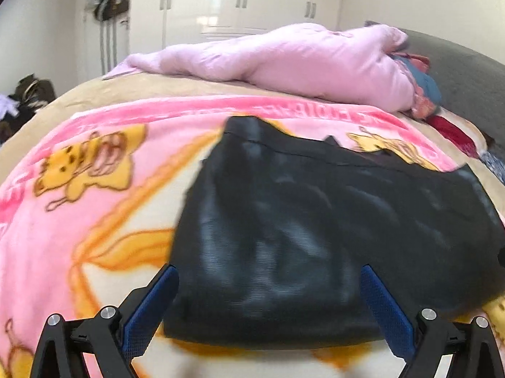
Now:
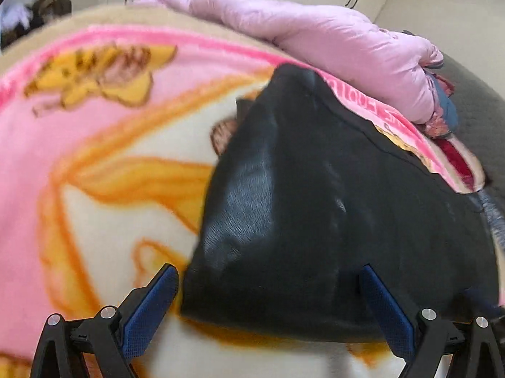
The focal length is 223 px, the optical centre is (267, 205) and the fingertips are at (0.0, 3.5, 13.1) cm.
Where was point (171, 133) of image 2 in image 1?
[153, 206]
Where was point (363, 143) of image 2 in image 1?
[313, 165]
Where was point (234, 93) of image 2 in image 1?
[201, 153]
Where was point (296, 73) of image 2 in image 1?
[237, 127]
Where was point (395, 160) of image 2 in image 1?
[352, 169]
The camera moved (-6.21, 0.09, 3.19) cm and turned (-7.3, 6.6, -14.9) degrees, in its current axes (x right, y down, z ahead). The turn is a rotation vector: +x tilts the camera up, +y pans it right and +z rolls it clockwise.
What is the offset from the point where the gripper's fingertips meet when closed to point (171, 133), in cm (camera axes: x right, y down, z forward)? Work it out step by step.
Match in image 1: (153, 206)
Lens distortion: too large to triangulate
Depth ≈ 17.8 cm
Right of the camera ≈ -8.5 cm
Down from the camera ≈ -6.5 cm
Offset = (right, down, depth) - fingertips = (-8.5, -6.5, 17.8) - (0.0, 3.5, 13.1) = (-8.5, -10.0, 4.7) cm
Between the fingers? no
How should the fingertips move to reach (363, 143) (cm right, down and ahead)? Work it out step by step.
Match in image 1: (313, 165)
Lens distortion: too large to triangulate
Depth ≈ 19.8 cm
Right of the camera ≈ 9.4 cm
Down from the camera ≈ -6.1 cm
Offset = (right, down, depth) - fingertips = (9.4, -6.1, 19.8) - (0.0, 3.5, 13.1) = (9.4, -9.6, 6.7) cm
Between the fingers? no
